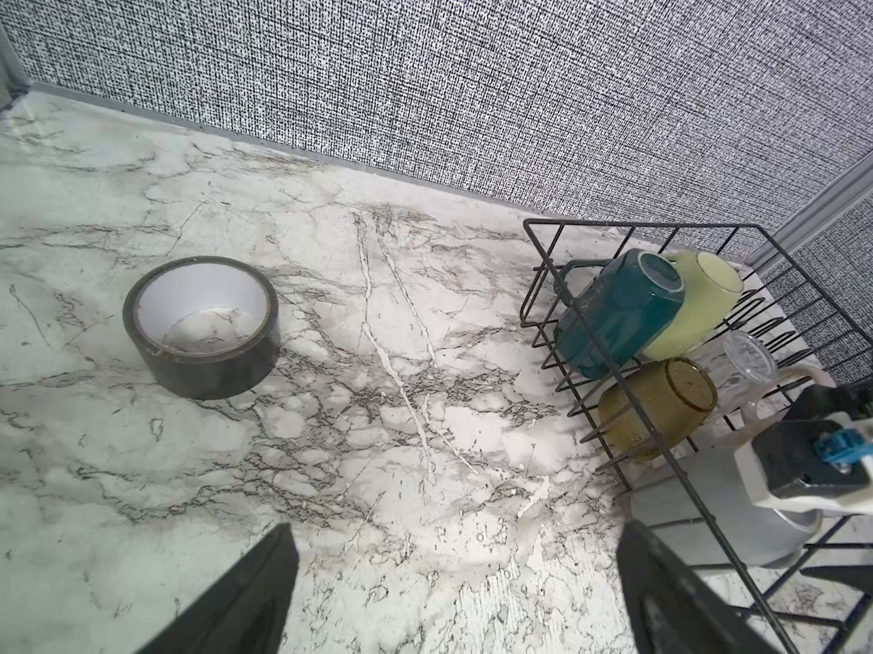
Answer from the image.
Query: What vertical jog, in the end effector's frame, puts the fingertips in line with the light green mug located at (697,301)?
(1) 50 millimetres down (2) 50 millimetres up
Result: (1)
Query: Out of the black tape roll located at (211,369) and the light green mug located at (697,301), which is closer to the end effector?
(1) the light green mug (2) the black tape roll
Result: (2)
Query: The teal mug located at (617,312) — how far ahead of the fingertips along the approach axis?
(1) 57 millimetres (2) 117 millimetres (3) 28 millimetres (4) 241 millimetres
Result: (4)
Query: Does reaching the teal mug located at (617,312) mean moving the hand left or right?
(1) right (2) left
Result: (1)
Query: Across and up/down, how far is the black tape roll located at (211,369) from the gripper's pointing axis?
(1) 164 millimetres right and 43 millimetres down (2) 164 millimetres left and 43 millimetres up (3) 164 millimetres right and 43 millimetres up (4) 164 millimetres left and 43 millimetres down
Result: (4)
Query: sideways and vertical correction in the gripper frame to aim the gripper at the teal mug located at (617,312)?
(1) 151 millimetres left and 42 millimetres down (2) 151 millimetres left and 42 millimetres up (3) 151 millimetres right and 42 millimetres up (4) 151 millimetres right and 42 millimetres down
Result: (4)
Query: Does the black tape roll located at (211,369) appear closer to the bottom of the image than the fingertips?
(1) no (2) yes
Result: (1)
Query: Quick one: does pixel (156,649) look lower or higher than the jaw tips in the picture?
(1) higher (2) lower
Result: (2)
